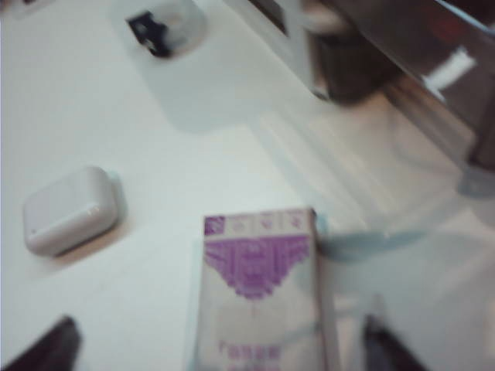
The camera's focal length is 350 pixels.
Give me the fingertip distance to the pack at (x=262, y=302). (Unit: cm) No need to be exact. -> 5 centimetres
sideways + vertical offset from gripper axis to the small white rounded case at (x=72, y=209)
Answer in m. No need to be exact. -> left: 0.09 metres; down: 0.03 metres
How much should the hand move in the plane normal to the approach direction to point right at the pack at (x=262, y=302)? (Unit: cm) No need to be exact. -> right: 1 centimetre; down: 3 centimetres
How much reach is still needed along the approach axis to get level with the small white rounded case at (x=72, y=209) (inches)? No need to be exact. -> 4 inches
